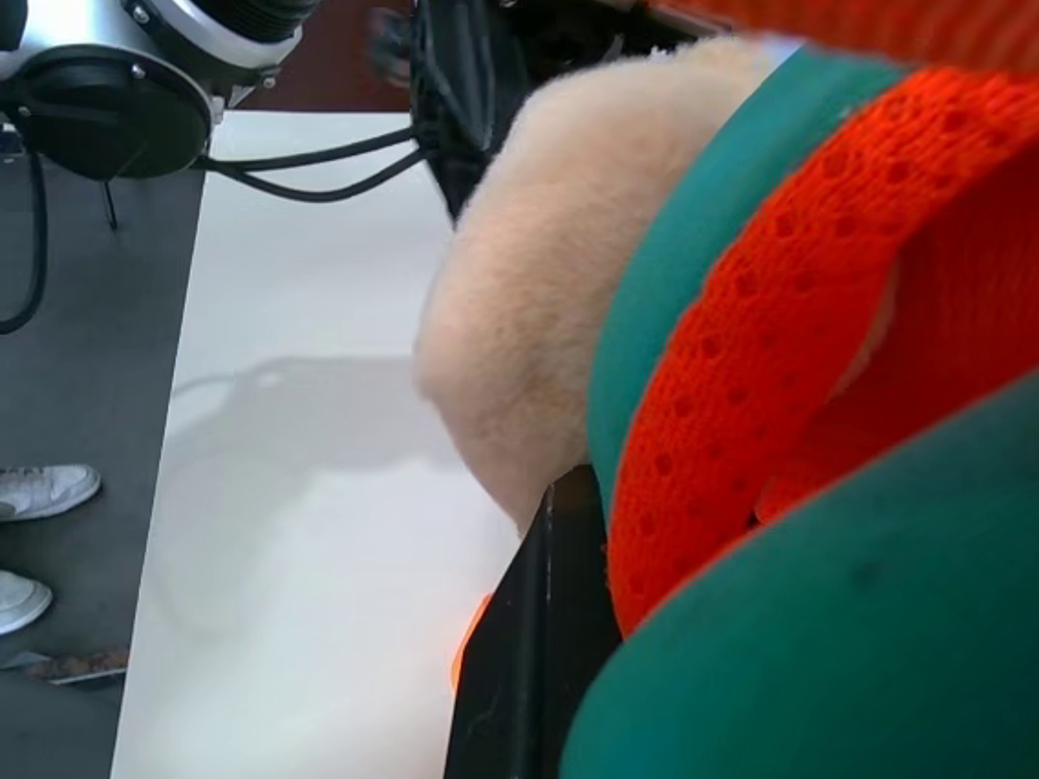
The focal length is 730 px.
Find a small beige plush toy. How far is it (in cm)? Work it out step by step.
Location: (608, 138)
Edge pixels: (465, 461), (658, 55)
Apparent span = √((658 − 465)² + (461 − 55)²) = 450 px
True span ≈ 5.8 cm
Depth = focal length × true span / apparent span = 730 × 5.8 / 450 = 9.4 cm
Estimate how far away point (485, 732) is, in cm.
6.5
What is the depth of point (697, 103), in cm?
8.5
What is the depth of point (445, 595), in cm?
28.7
